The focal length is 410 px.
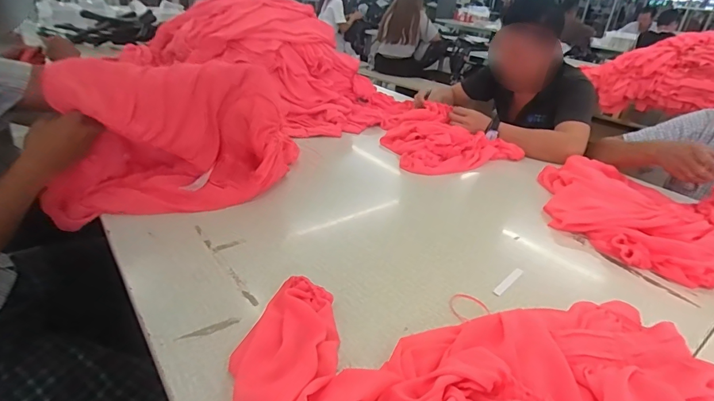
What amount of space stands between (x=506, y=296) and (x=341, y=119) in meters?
0.729

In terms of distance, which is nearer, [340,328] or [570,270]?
[340,328]

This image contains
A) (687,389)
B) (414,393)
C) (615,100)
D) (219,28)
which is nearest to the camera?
(414,393)

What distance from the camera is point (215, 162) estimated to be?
0.813m

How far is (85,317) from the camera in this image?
822 mm

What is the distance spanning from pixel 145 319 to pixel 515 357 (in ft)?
1.524

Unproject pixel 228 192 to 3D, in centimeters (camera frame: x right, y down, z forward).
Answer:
(-24.8, -1.6, 78.5)

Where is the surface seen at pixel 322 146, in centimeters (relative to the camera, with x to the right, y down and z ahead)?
(-9.4, -14.8, 112.1)

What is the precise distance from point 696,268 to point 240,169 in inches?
32.90

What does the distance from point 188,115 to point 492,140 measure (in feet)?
2.585

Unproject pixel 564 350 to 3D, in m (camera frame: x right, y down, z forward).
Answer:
(0.262, 0.189, 0.514)

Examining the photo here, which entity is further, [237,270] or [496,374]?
[237,270]

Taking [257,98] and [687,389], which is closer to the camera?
[687,389]

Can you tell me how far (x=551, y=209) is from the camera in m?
0.854

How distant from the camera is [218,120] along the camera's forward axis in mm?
791

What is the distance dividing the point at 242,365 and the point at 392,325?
0.685ft

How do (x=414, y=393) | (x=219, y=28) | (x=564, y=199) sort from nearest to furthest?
(x=414, y=393), (x=564, y=199), (x=219, y=28)

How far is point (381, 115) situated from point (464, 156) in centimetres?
34.2

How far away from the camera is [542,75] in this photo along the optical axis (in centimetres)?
124.9

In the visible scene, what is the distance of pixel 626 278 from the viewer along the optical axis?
69.8cm

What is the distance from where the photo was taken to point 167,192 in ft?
2.446

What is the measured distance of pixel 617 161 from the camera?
1001 millimetres

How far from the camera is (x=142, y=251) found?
0.637 m
